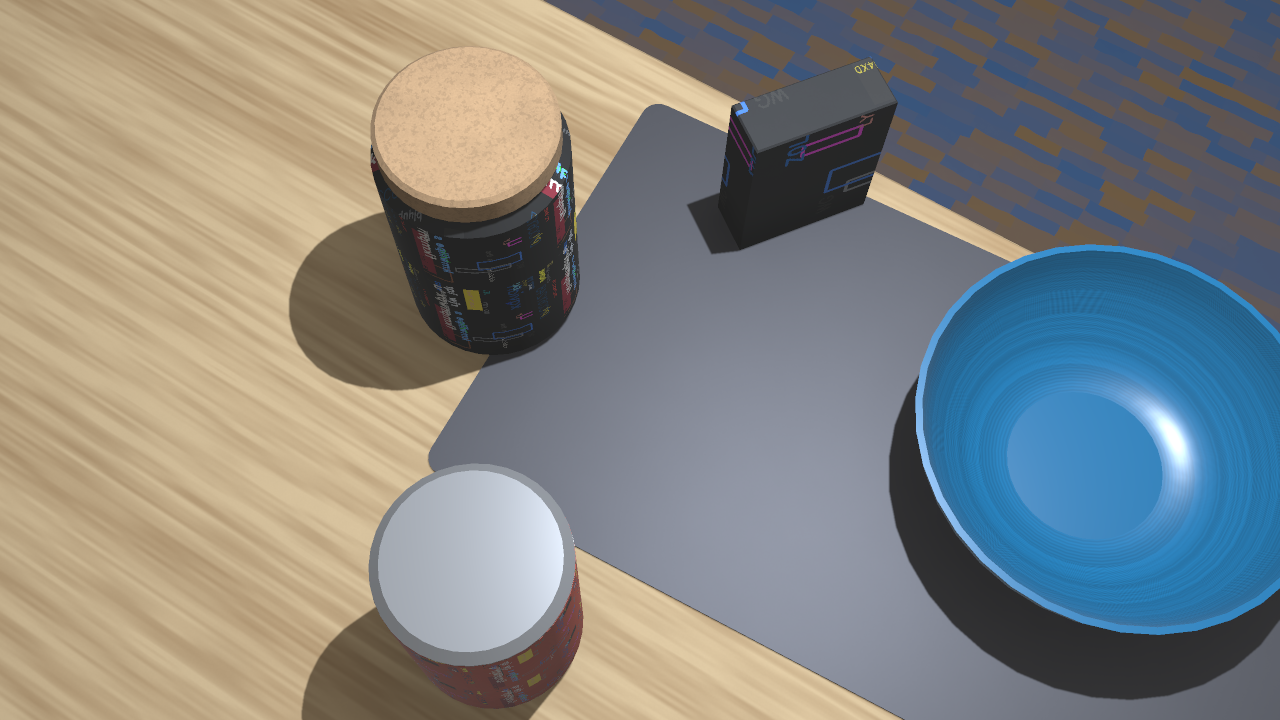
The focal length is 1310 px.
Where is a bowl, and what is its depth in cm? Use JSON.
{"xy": [1109, 438], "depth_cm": 59.7}
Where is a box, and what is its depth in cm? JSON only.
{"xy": [804, 151], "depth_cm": 57.2}
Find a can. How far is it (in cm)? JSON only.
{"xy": [480, 584], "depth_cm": 46.1}
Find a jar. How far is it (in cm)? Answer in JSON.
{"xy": [479, 196], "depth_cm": 48.7}
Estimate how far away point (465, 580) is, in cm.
46.1
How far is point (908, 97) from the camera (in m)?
1.680
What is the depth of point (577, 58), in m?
0.681
